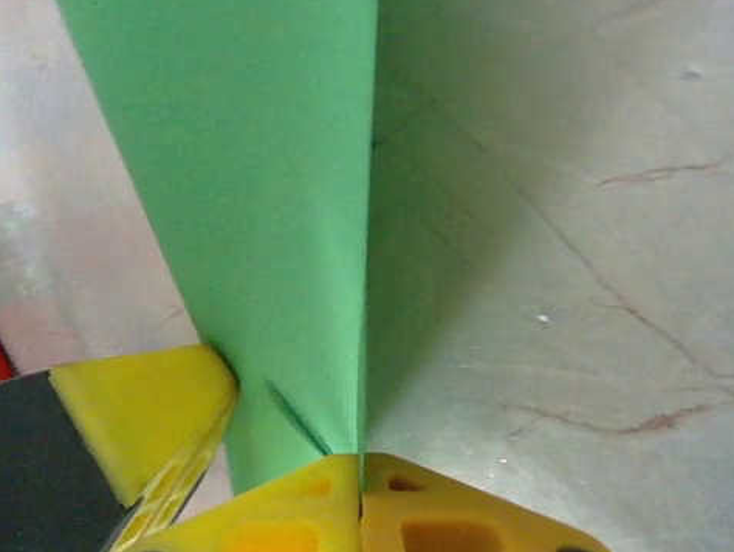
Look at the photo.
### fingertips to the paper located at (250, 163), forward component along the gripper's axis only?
Still 1.6 inches.

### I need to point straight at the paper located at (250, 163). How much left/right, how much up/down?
The offset is 0.8 inches left and 1.5 inches up.

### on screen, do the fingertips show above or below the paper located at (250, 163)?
The fingertips appear below the paper located at (250, 163) in the frame.

